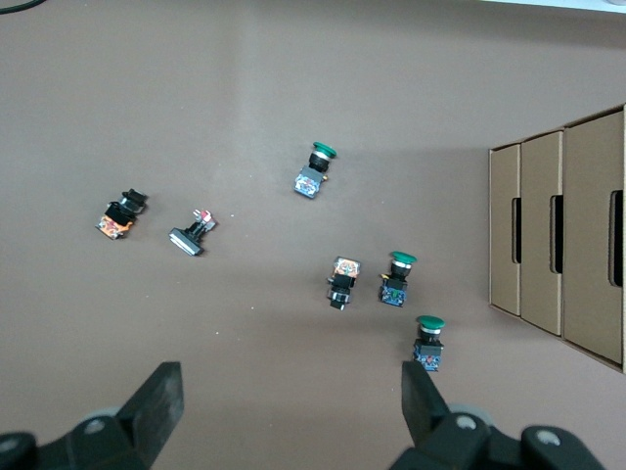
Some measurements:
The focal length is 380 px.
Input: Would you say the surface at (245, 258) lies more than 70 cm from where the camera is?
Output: No
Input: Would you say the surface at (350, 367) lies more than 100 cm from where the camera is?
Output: No
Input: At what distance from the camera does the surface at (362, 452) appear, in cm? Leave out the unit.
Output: 60.1
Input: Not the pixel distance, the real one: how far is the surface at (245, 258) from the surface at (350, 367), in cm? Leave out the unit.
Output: 23.8
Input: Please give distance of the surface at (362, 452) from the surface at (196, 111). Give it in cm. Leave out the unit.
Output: 59.2
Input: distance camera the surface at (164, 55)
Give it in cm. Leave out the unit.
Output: 56.0
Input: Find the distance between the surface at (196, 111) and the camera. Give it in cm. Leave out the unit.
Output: 56.6
